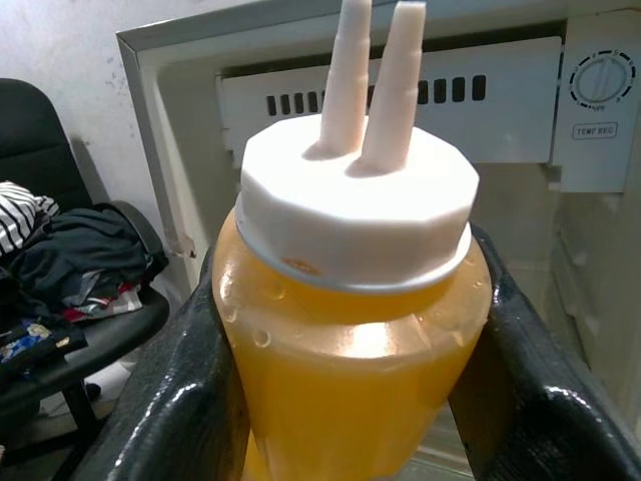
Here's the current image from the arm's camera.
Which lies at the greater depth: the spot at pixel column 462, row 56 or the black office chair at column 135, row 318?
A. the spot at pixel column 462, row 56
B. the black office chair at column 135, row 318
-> B
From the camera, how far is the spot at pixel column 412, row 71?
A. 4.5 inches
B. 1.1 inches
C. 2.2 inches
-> C
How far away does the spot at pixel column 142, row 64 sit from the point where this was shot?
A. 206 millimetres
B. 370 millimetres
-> B
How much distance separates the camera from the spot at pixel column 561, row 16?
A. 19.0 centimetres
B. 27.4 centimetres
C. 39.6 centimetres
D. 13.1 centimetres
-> B
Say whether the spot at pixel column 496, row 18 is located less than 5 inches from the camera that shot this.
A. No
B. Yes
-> A
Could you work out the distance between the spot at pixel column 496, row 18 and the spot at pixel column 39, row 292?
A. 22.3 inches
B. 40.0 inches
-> B
